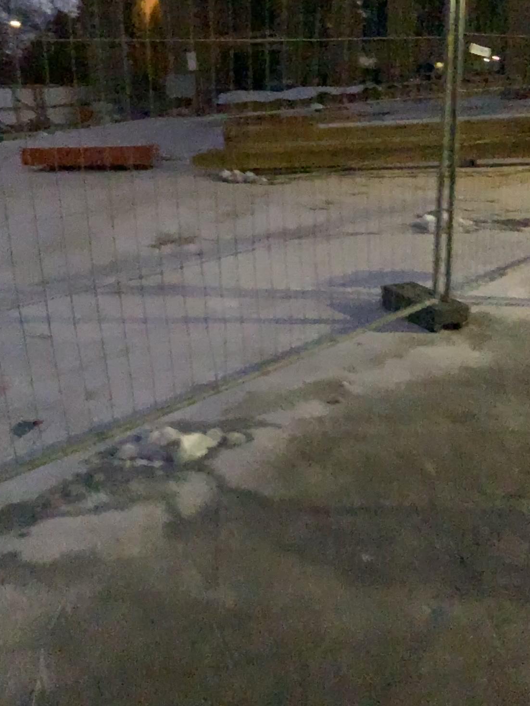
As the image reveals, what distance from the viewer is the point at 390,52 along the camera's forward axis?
3762 mm

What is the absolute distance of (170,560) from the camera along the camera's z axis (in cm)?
250

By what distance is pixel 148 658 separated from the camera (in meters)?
2.08

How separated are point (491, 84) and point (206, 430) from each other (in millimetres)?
2770

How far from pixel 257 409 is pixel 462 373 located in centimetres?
110

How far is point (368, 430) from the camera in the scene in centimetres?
335

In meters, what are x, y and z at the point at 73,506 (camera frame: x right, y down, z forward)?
(-0.71, 0.57, 2.85)

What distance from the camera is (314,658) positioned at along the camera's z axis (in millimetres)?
2065

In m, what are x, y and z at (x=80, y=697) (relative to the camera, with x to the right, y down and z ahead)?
(-0.47, 0.87, 1.95)

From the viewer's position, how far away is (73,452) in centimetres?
318

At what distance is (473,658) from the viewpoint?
2050 millimetres

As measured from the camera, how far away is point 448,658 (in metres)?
2.05

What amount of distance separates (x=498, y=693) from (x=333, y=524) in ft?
2.81

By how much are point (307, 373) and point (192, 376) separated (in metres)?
0.60

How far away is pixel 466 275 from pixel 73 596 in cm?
327

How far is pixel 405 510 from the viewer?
2.74 meters

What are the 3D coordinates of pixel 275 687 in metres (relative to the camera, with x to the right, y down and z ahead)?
(0.02, 0.85, 1.97)

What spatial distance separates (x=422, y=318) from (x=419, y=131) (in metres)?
1.08
